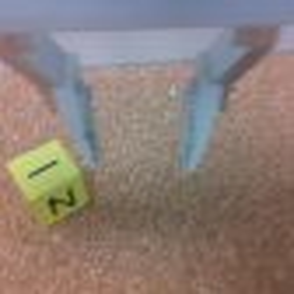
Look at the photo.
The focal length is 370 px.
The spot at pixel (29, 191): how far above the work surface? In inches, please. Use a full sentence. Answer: Relative to the work surface, the height of the spot at pixel (29, 191) is 1.3 inches.
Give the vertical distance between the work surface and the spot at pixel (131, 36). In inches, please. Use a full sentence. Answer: Relative to the work surface, the height of the spot at pixel (131, 36) is 1.1 inches.
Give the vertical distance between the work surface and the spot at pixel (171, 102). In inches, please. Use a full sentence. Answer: Relative to the work surface, the height of the spot at pixel (171, 102) is 0.0 inches.
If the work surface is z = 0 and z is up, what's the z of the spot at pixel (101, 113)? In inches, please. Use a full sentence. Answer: The spot at pixel (101, 113) is 0.0 inches above the work surface.
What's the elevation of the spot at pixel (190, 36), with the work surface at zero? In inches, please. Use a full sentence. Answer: Relative to the work surface, the height of the spot at pixel (190, 36) is 1.0 inches.
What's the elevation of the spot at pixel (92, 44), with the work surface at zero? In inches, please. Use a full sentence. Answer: Relative to the work surface, the height of the spot at pixel (92, 44) is 0.8 inches.
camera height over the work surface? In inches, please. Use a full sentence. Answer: The camera is 8.7 inches above the work surface.
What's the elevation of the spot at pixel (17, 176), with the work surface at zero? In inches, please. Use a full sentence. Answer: Measured up from the work surface, the spot at pixel (17, 176) is at 1.3 inches.
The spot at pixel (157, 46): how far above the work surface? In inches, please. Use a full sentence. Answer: Relative to the work surface, the height of the spot at pixel (157, 46) is 0.7 inches.
